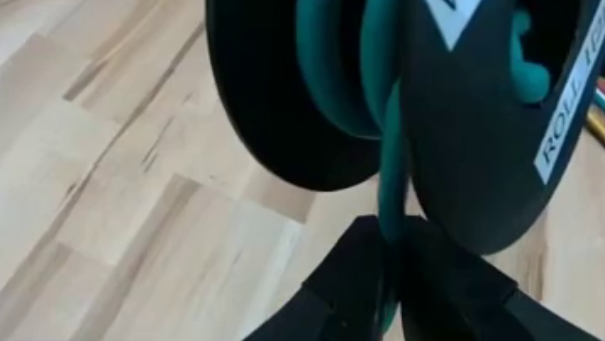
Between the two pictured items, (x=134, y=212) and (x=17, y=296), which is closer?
(x=17, y=296)

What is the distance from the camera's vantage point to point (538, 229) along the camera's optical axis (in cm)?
39.8

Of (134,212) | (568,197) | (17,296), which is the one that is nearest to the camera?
(17,296)

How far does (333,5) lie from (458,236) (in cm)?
3.8

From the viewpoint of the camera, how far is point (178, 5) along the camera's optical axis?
16.57 inches

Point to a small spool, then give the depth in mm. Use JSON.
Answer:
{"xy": [495, 41], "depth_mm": 69}

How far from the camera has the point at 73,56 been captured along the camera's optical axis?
375mm

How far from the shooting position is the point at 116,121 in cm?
35.8

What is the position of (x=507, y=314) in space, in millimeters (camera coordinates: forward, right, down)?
(65, 24, 17)

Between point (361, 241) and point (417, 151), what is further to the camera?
point (361, 241)

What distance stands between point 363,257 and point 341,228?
0.277m

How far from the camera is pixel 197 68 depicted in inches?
15.55

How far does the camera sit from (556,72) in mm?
84

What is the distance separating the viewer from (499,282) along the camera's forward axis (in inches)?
2.90

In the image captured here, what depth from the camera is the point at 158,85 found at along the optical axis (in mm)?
380

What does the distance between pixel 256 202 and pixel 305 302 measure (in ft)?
0.934

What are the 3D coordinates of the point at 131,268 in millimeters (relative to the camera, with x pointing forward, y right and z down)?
(314, -96, 55)

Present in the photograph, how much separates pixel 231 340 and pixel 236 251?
5.2cm
